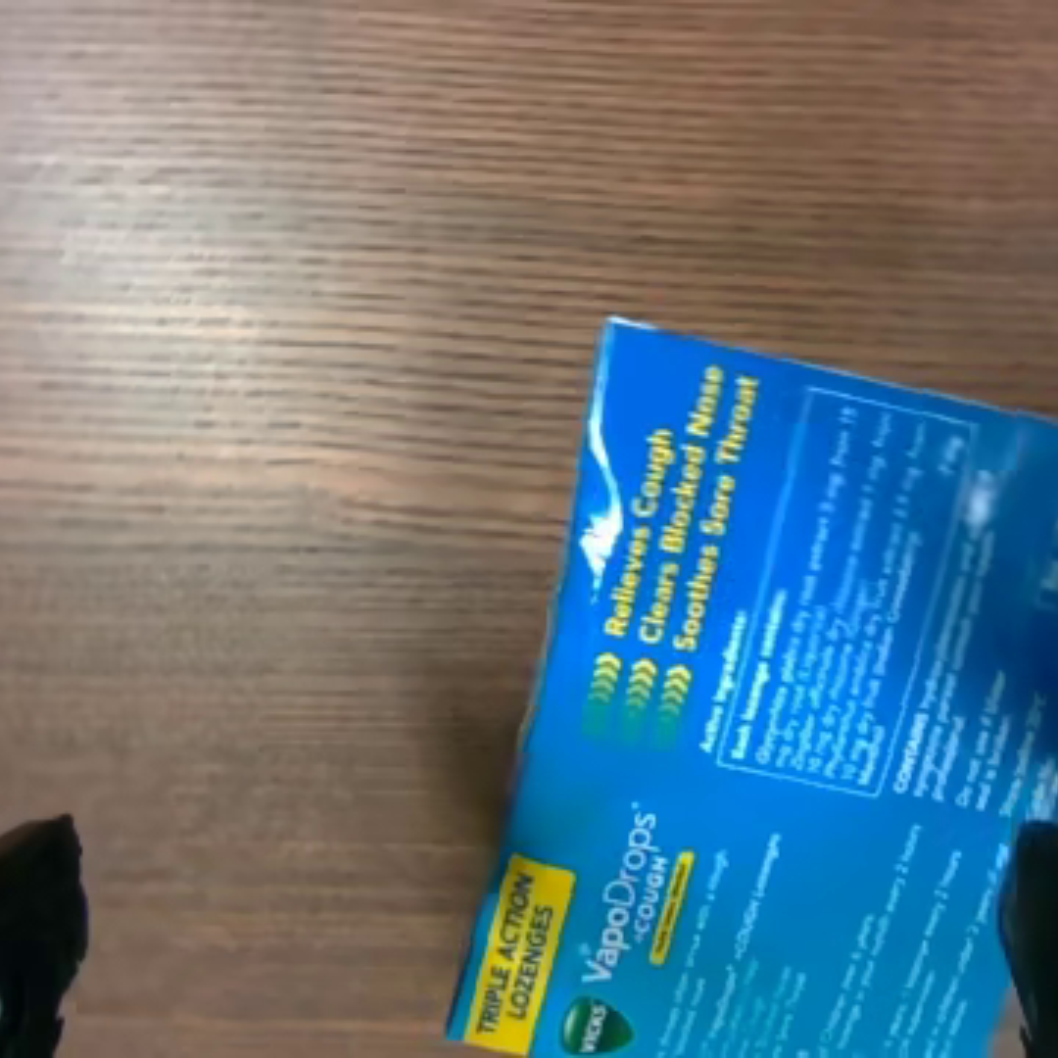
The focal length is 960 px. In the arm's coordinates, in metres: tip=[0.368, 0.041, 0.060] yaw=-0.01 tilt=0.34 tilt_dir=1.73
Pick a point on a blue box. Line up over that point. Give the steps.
Blue box: pixel (862, 545)
Going straight down, the gripper lands at: (560, 738)
Error right in the image ~ 0.041 m
Error up in the image ~ 0.027 m
Image right, in the arm's axes = (cos(yaw), sin(yaw)) = (cos(-0.01), sin(-0.01)) = (1.000, -0.010)
Image up, in the arm's axes = (-sin(yaw), cos(yaw)) = (0.010, 1.000)
Move = error right * image right + error up * image up = 0.041 * (1.000, -0.010) + 0.027 * (0.010, 1.000) = (0.041, 0.027) m
New position = tip + move = (0.368, 0.041) + (0.041, 0.027) = (0.409, 0.068) m
Length of the move = sqrt(0.041**2 + 0.027**2) = 0.049 m
Lined up before the move (within 0.02 m)? 0.049 >= 0.02, so no
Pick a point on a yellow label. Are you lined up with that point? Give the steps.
Yellow label: pixel (536, 886)
Going straight down, the gripper lands at: (560, 738)
Error right in the image ~ -0.004 m
Error up in the image ~ -0.023 m
Image right, in the arm's axes = (cos(yaw), sin(yaw)) = (cos(-0.01), sin(-0.01)) = (1.000, -0.010)
Image up, in the arm's axes = (-sin(yaw), cos(yaw)) = (0.010, 1.000)
Move = error right * image right + error up * image up = -0.004 * (1.000, -0.010) + (-0.023) * (0.010, 1.000) = (-0.004, -0.023) m
New position = tip + move = (0.368, 0.041) + (-0.004, -0.023) = (0.364, 0.018) m
Length of the move = sqrt((-0.004)**2 + (-0.023)**2) = 0.023 m
Lined up (within 0.02 m)? 0.023 >= 0.02, so no
